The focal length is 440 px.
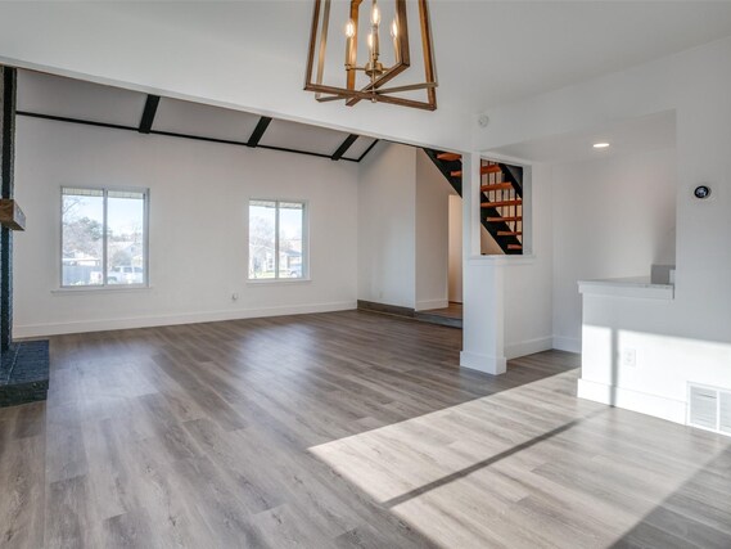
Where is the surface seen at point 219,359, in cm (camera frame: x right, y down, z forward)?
(-162, 93, 486)

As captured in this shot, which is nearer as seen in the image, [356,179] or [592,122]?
[592,122]

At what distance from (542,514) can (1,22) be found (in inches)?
143

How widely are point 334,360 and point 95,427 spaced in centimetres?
241

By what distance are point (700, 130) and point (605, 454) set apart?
7.44ft

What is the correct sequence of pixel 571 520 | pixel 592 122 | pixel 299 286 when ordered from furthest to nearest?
pixel 299 286
pixel 592 122
pixel 571 520

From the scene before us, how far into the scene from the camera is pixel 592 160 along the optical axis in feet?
16.2

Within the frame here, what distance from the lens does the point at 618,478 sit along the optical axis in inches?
91.4

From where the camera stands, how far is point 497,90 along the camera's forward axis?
395cm

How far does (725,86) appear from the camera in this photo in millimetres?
2971

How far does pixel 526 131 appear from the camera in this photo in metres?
4.12

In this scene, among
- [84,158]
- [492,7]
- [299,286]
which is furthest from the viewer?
[299,286]

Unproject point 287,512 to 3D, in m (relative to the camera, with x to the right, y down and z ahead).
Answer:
(-0.36, 1.08, 2.00)

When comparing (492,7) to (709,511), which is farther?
(492,7)

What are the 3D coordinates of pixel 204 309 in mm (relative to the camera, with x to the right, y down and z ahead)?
(-2731, 587, 7475)

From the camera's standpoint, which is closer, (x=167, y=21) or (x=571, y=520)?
(x=571, y=520)

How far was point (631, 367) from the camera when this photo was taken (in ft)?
11.2

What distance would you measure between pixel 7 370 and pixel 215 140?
194 inches

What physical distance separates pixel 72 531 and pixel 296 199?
705 cm

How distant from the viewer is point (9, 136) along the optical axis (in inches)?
179

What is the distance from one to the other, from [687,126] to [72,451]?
4.51 m

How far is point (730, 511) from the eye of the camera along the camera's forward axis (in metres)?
2.04

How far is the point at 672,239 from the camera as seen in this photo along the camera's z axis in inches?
175
